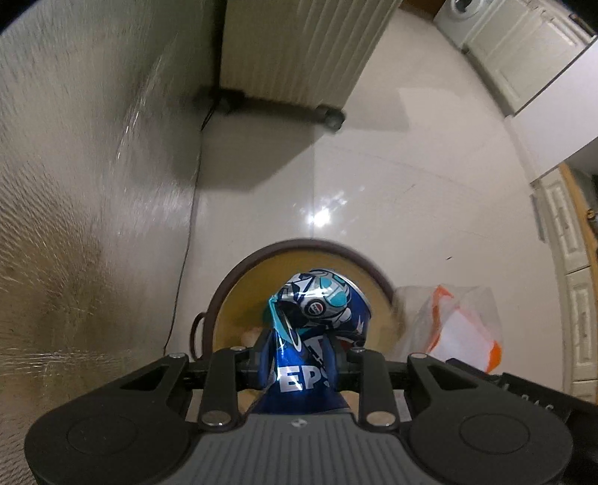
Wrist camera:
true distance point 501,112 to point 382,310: 170.7 cm.
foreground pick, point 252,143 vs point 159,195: Point 159,195.
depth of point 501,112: 113.8 cm.
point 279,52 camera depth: 48.2 cm.
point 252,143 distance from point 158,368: 67.1 cm.
